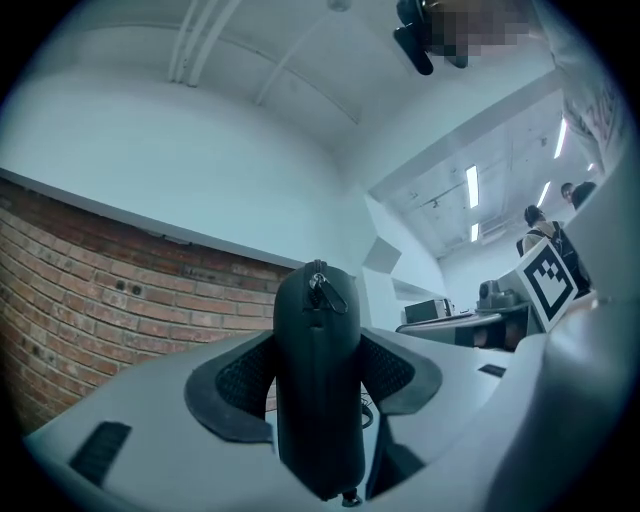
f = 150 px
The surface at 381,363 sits eight centimetres from the camera.
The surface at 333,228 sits one hundred six centimetres from the camera.
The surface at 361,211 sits one hundred twelve centimetres from the camera.
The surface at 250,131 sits ninety-seven centimetres from the camera.
